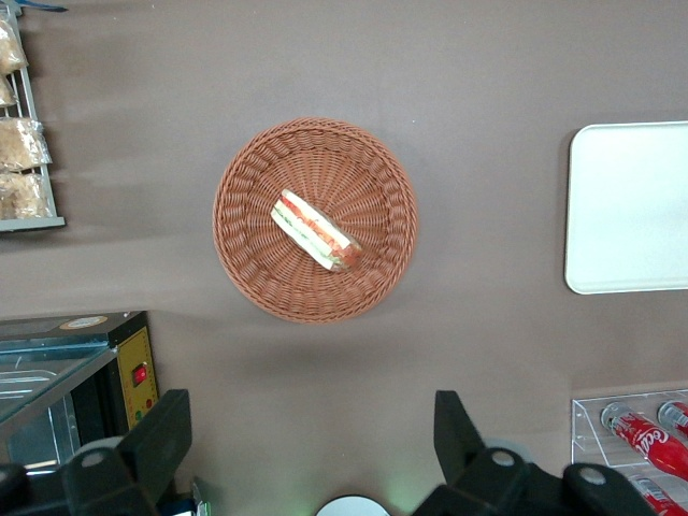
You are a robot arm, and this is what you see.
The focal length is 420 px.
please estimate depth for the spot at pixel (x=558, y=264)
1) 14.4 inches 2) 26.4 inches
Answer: 2)
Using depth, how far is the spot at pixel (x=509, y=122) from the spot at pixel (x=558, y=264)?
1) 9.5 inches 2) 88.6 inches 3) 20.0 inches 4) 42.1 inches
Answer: 1)
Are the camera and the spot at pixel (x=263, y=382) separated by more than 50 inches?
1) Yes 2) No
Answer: 2)
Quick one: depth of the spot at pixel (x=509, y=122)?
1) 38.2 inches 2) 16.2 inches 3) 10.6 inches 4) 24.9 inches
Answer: 4)
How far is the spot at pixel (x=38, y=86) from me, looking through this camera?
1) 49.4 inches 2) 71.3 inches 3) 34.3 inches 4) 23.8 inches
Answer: 4)
